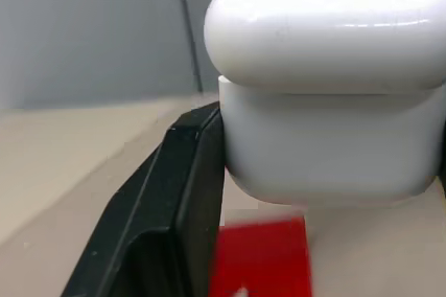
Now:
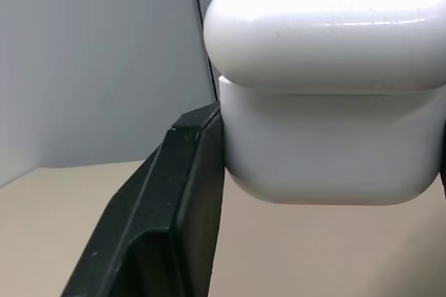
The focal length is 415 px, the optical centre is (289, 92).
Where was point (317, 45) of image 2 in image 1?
moved
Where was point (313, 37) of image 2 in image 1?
moved
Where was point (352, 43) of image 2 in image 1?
moved
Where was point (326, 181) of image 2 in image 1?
moved
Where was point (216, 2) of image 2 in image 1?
on the gripper
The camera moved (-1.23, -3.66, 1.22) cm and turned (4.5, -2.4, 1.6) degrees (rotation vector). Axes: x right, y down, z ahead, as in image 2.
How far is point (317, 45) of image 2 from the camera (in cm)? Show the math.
Match in image 1: it moved, so can't triangulate
Estimated depth ≈ 7.3 cm
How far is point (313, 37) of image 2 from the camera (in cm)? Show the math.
Match in image 1: it moved, so can't triangulate
Estimated depth ≈ 7.3 cm
